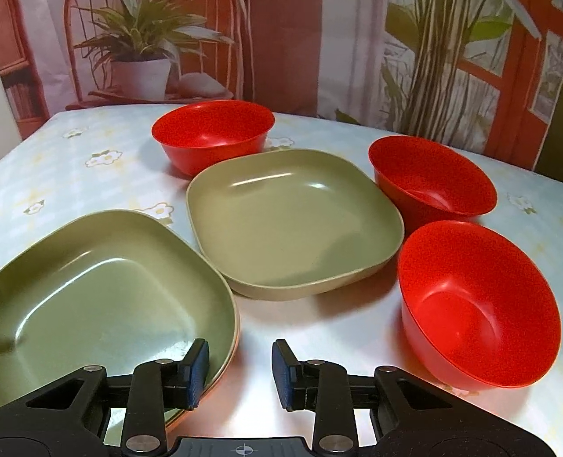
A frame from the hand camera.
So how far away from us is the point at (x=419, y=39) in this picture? 39.4 cm
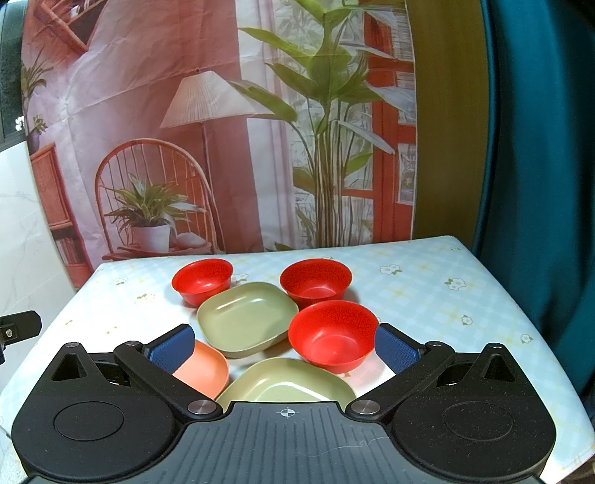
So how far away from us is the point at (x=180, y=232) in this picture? 74.2 cm
